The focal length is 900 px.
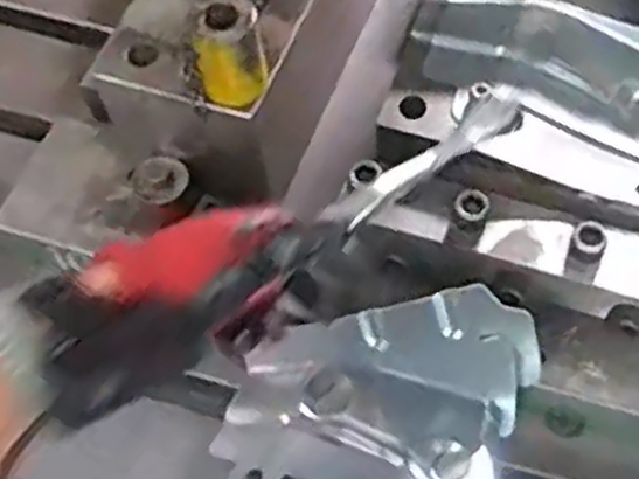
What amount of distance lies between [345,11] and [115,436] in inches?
14.10

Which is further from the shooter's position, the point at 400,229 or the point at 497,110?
the point at 400,229

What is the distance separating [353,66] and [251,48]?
0.194 m

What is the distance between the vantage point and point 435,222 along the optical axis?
59.0 cm

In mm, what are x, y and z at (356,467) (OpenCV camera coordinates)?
(24, 135, 522)

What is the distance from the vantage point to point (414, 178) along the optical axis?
20.25 inches

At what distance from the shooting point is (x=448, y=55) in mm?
628

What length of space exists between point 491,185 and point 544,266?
6.5 cm

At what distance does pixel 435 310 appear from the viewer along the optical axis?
1.756 ft

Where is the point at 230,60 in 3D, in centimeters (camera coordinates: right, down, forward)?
(-4.7, -10.1, 53.7)

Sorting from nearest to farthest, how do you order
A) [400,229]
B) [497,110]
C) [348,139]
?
1. [497,110]
2. [400,229]
3. [348,139]

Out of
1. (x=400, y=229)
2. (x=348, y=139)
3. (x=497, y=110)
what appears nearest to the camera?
(x=497, y=110)

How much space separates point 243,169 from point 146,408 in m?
0.168

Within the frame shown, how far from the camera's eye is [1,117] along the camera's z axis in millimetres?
761

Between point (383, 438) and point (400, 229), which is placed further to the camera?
point (400, 229)

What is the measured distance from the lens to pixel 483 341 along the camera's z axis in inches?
21.36

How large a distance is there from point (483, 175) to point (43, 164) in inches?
12.27

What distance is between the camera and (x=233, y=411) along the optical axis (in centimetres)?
58.7

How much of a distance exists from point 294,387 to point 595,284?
20.6 cm

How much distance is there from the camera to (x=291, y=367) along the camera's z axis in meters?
0.588

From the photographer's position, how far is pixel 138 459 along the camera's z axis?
587mm

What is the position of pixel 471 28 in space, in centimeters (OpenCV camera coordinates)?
(10.8, -14.5, 62.6)
